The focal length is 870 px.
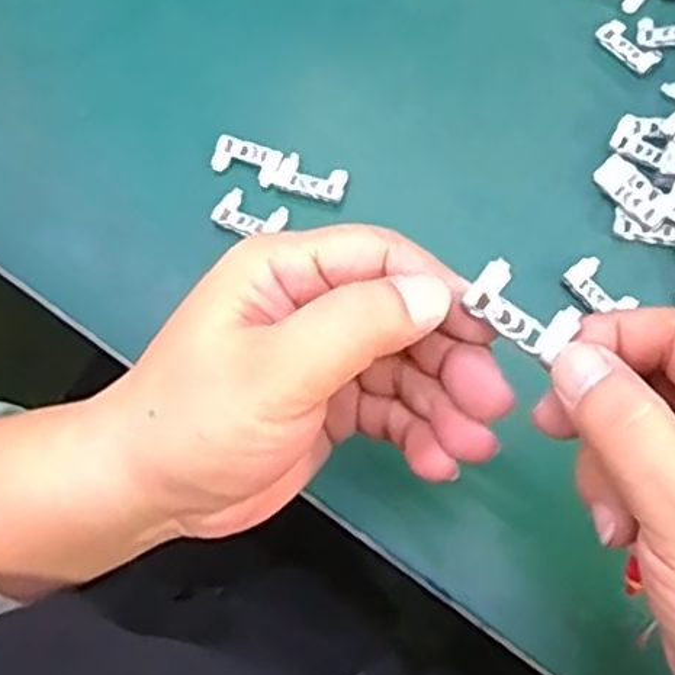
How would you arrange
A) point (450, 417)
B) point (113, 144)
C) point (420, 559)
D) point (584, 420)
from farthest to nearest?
point (113, 144), point (420, 559), point (450, 417), point (584, 420)

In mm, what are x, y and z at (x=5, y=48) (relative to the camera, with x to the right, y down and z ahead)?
(-159, -140, 418)

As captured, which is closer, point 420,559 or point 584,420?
point 584,420

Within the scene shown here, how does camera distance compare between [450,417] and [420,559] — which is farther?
[420,559]

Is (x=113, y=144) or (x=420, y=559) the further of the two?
(x=113, y=144)

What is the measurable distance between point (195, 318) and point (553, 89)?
22.5cm

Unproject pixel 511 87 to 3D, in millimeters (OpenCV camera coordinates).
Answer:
(81, -116, 390)

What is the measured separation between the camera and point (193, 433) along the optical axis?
0.231 m

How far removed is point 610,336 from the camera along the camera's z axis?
0.761 feet

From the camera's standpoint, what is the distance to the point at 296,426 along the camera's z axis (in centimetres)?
23.3

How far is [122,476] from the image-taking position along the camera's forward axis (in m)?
0.240

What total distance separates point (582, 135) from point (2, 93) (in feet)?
0.885

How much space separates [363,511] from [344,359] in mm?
129

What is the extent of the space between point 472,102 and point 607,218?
3.30 inches

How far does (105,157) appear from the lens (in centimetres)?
40.2

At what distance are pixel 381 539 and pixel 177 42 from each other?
24.8cm

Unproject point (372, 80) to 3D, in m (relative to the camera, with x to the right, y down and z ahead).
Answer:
(0.016, -0.120, 0.397)

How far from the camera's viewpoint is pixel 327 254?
24.8cm

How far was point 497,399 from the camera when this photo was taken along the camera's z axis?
0.807 feet

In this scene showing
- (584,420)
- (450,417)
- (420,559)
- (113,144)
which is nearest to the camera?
(584,420)

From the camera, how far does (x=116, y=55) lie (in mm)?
417

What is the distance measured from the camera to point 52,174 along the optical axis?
1.313ft

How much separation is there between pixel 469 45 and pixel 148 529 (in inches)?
10.49
